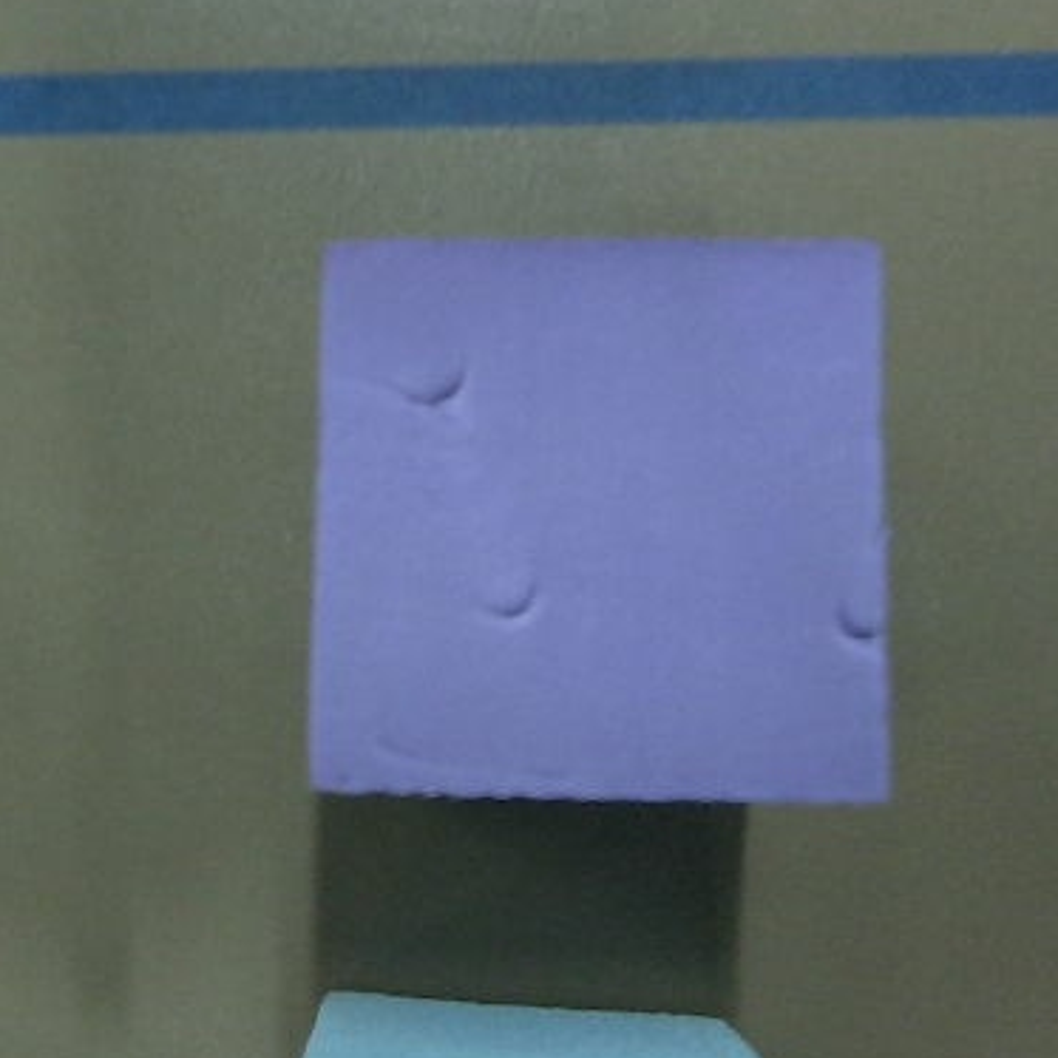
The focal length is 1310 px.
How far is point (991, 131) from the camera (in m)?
0.203
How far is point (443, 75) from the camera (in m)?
0.208
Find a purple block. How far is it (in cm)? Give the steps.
Position in the image: (602, 466)
Edge pixels: (319, 521), (883, 521)
Apparent size = 883 - 319 = 564 px
Actual size ≈ 6.0 cm
Depth = focal length · actual size / apparent size = 1310 · 6.0 / 564 = 13.9 cm
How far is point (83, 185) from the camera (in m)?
0.210
